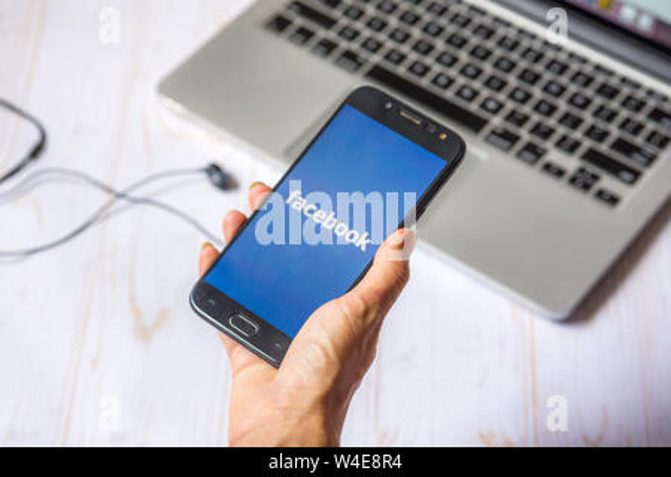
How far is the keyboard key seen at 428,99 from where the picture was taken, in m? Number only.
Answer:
0.828
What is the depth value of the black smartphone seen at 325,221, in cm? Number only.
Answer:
71.3
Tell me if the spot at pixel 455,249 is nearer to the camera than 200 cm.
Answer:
yes
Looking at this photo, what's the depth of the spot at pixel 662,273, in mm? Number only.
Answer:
795
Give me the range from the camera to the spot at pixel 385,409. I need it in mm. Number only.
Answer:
757
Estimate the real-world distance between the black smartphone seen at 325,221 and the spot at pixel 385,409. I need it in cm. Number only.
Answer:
13.1
